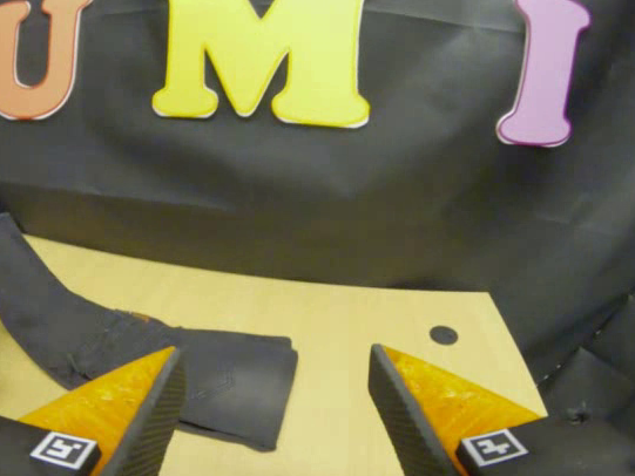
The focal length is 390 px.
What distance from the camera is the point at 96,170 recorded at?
64.5 centimetres

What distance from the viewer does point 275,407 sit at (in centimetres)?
49.4

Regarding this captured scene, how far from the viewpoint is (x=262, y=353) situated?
581mm

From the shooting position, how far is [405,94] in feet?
1.83

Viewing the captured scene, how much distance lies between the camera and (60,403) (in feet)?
0.30

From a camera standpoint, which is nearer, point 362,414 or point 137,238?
point 362,414

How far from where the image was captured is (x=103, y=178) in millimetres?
653

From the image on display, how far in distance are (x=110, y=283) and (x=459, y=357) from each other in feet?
2.30

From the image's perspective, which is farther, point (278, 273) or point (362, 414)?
point (278, 273)

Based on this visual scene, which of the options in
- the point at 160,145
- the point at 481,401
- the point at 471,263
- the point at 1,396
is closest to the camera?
the point at 481,401

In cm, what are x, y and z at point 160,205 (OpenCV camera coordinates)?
(-30.0, -6.6, 67.9)

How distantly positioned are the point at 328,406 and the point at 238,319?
25.3cm

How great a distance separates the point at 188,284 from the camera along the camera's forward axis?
2.441ft

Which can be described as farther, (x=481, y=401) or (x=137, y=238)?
(x=137, y=238)

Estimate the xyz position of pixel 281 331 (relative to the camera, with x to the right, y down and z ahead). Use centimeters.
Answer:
(-6.1, 18.9, 65.5)

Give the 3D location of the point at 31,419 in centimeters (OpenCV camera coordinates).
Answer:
(-8.2, 6.6, 7.7)

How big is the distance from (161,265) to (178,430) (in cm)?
45.8

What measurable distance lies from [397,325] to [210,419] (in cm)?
39.7

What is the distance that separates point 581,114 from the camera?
1.744 ft

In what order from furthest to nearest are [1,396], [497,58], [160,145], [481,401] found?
[160,145], [497,58], [1,396], [481,401]

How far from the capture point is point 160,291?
709 millimetres

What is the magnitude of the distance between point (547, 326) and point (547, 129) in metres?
0.54

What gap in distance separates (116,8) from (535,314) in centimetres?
114.6
